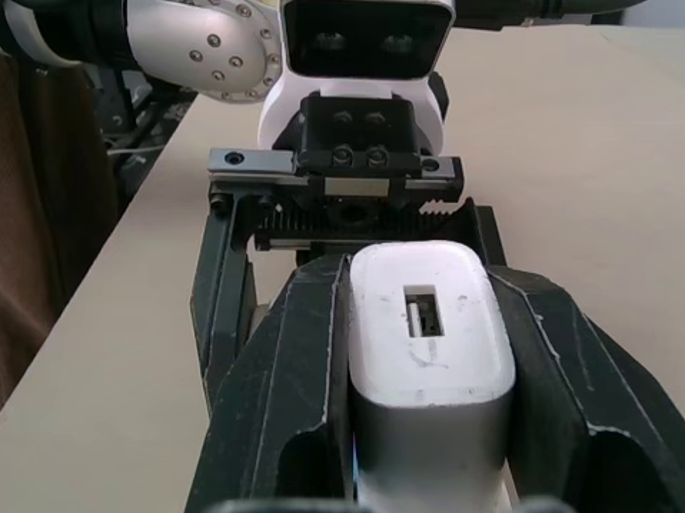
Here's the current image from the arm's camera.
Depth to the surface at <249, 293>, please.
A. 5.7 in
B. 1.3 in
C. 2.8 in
A.

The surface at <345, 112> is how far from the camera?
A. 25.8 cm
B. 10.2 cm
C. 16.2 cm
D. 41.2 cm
C.

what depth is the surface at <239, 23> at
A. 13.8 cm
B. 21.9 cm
B.

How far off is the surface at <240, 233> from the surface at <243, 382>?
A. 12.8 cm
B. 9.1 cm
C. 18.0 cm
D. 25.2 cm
B.

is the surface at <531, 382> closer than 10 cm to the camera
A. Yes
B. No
A.

